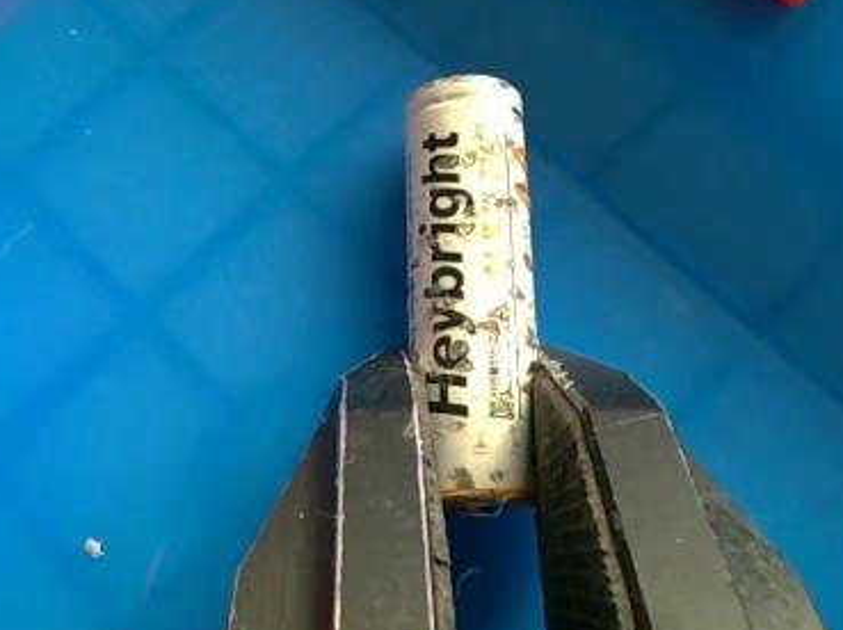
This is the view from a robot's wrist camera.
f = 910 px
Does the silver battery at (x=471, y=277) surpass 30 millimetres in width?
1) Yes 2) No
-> 2
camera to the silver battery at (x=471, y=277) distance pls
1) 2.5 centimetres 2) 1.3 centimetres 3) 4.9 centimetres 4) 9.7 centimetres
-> 4
